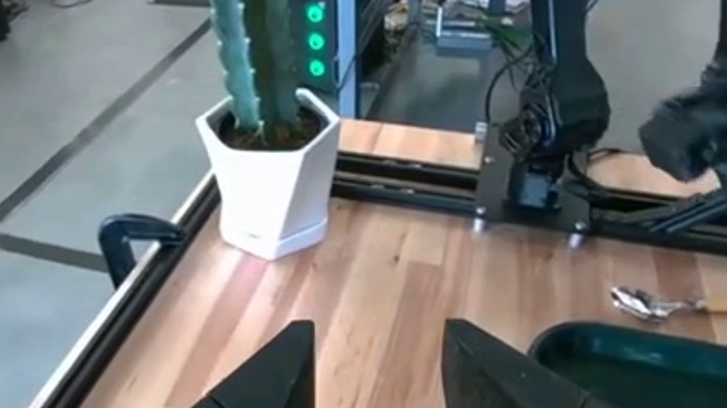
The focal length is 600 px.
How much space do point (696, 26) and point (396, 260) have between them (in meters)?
2.977

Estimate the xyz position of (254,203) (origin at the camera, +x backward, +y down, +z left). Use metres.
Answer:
(-0.619, 0.000, 0.114)

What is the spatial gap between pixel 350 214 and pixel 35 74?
2878 millimetres

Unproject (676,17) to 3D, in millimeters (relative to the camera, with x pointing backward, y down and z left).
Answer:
(-3099, -922, -1549)

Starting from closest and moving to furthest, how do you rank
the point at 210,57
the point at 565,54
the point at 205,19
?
the point at 565,54, the point at 210,57, the point at 205,19

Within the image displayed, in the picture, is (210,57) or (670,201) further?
(210,57)

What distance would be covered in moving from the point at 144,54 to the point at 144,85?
357mm

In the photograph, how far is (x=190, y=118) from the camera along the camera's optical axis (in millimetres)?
2638

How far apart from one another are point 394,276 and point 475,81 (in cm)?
218.1

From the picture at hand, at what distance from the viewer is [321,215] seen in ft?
2.208

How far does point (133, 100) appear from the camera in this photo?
109.19 inches

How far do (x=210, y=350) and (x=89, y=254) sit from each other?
1575mm

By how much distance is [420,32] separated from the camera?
287.1 cm

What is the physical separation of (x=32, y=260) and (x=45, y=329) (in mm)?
340

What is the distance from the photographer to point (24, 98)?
9.134 feet

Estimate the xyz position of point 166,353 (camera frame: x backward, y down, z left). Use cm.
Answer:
(-54.6, 14.2, 18.7)

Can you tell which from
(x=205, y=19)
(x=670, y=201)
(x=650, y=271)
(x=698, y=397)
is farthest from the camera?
(x=205, y=19)

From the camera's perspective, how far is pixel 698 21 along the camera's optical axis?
3.075 m

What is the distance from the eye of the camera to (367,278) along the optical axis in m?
0.631

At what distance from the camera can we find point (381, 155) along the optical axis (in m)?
0.807

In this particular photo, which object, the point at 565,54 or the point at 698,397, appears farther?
the point at 565,54

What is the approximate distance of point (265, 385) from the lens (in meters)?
0.075

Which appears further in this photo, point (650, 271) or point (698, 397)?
point (650, 271)
